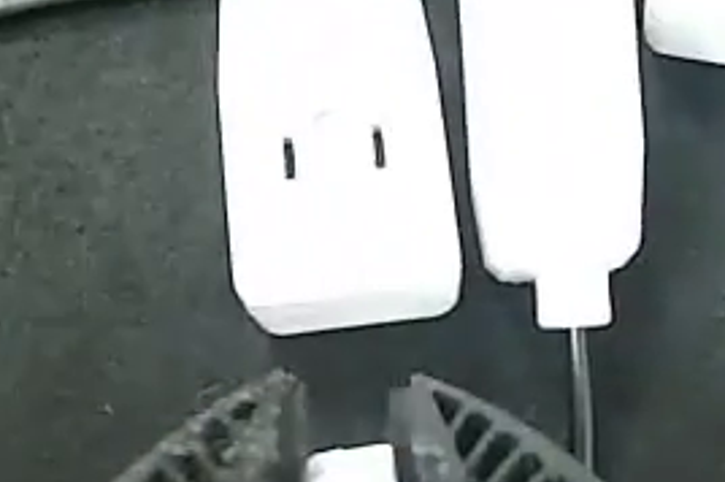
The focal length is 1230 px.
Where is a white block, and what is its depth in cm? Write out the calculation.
Position in the image: (550, 109)
Endpoints: (466, 115), (642, 106)
Span in pixels = sqrt((642 - 466)^2 + (115 - 106)^2) = 176 px
Actual span ≈ 2.3 cm
Distance = focal length * actual span / span in pixels = 1230 * 2.3 / 176 = 16.1 cm
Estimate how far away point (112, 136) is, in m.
0.183
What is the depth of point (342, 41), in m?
0.164
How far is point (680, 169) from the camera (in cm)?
18.2
